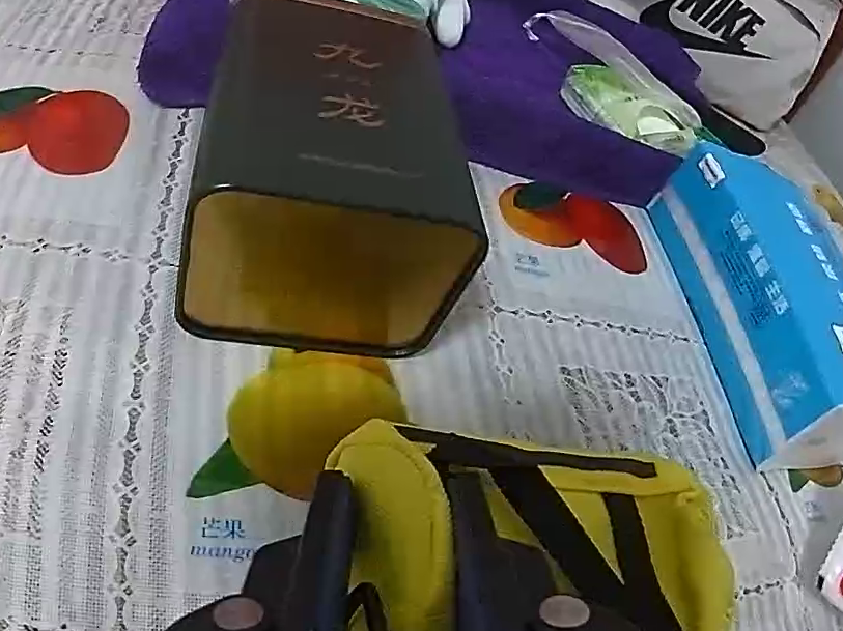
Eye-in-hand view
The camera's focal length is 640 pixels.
Which one's further back, the yellow pouch at <622, 527> or the purple towel at <518, 125>?
The purple towel.
the dark green box at <334, 229> how wide
76mm.
If you measured straight from the yellow pouch at <622, 527> to the purple towel at <518, 125> with a ruler, what would you get?
198mm.
Along the viewing direction, how far away is the dark green box at <334, 229>?
160mm.
